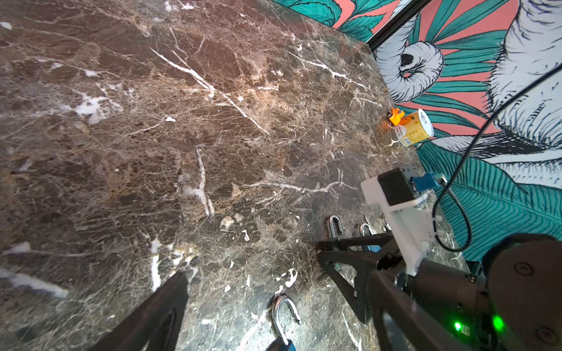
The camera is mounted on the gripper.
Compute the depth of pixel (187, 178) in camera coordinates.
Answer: Approx. 207mm.
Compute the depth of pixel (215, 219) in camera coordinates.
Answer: Approx. 210mm.
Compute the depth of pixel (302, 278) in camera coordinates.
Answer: Approx. 244mm.
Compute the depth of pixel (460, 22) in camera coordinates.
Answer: Approx. 536mm.
